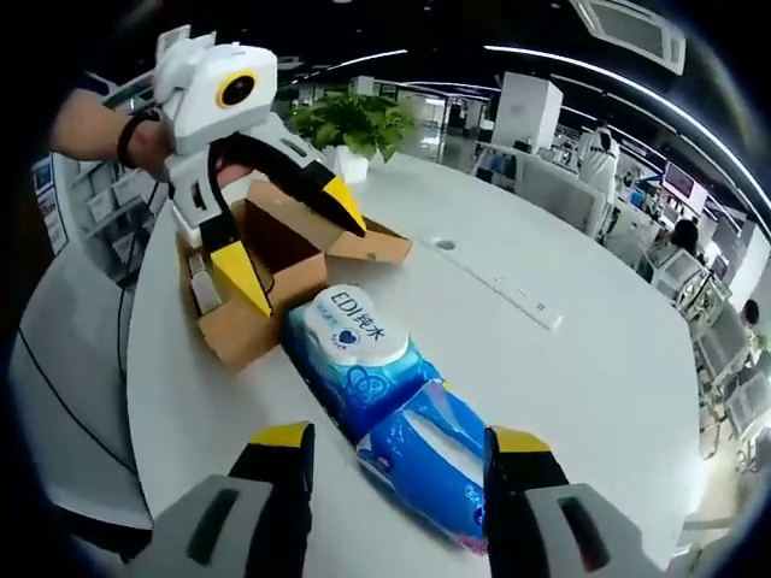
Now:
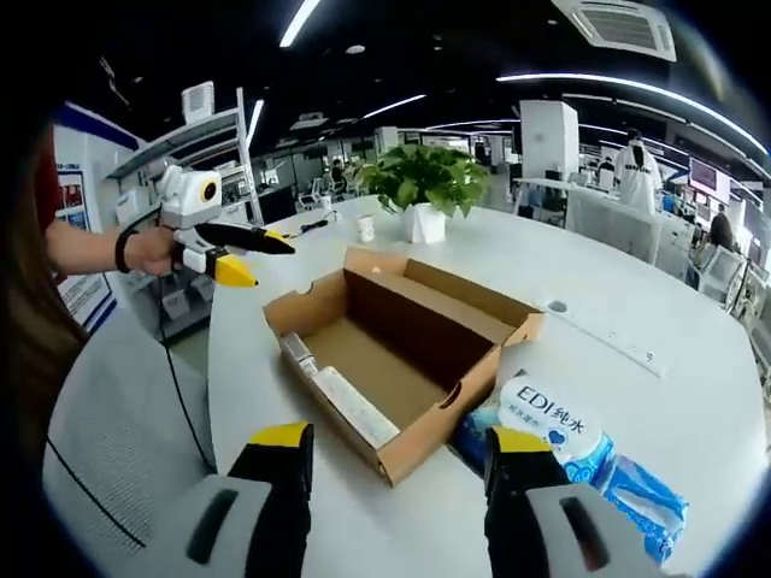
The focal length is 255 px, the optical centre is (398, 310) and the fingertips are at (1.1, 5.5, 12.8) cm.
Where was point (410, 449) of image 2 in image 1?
[233, 330]
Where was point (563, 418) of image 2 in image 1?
[364, 323]
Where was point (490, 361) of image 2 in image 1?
[315, 268]
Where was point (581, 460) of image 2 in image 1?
[372, 367]
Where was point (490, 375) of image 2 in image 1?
[317, 282]
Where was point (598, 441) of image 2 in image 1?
[399, 353]
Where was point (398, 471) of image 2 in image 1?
[227, 350]
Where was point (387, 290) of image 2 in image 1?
[268, 215]
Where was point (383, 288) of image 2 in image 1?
[266, 213]
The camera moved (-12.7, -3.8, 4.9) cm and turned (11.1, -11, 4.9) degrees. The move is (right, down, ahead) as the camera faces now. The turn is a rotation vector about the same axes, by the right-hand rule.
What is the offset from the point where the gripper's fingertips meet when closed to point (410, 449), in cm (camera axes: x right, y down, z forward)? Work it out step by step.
Match in image 1: (233, 330)
Lens distortion: too large to triangulate
Depth by eye ≈ 18.3 cm
Right of the camera ≈ 1.0 cm
Down from the camera ≈ 11.2 cm
From the fingertips = (right, down, depth) - fingertips = (1.0, 11.2, 18.3) - (1.1, 5.5, 12.8) = (-0.1, 5.7, 5.5) cm
Between the fingers? no
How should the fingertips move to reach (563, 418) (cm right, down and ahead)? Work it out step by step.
Match in image 1: (364, 323)
Lens distortion: too large to triangulate
Depth by eye ≈ 17.3 cm
Right of the camera ≈ 14.4 cm
Down from the camera ≈ 9.4 cm
From the fingertips = (right, down, depth) - fingertips = (14.4, 9.4, 17.3) - (1.1, 5.5, 12.8) = (13.3, 3.9, 4.5) cm
Between the fingers? no
